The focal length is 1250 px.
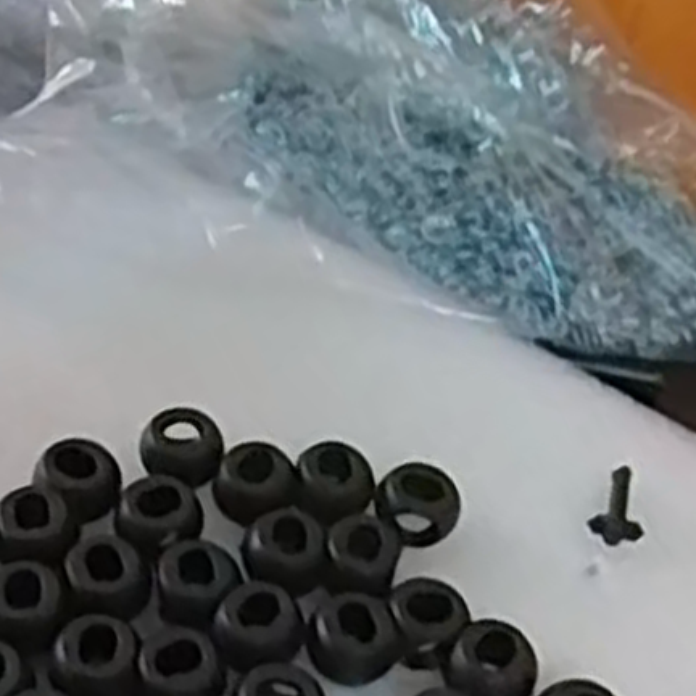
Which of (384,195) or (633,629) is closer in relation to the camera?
(633,629)

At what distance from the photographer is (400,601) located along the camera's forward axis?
0.244 meters

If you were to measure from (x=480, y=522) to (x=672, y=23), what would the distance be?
17.5 centimetres

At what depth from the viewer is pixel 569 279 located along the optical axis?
336 millimetres

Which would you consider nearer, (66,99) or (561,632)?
(561,632)

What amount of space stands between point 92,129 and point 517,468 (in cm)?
13.4

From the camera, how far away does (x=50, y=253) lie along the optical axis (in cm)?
31.0

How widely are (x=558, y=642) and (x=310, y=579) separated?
0.053 metres

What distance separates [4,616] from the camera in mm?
225

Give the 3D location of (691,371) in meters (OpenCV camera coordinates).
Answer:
(0.088, 0.006, 0.331)

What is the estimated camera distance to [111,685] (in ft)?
0.729

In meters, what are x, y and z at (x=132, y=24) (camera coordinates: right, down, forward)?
(-0.052, -0.078, 0.307)

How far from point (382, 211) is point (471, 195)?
0.024m

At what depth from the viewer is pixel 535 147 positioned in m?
0.341

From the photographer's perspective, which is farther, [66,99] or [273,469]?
[66,99]

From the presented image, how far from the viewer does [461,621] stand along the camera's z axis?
24.1 centimetres

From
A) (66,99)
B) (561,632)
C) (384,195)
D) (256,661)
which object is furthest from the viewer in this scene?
(384,195)

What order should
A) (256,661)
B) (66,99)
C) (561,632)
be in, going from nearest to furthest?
(256,661), (561,632), (66,99)

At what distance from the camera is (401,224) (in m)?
0.338

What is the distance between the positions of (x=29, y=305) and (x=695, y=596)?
0.547 ft

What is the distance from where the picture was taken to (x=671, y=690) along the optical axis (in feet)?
0.832

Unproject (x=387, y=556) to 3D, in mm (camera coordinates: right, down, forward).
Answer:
(8, 42, 252)

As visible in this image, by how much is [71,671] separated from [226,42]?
17.4 cm
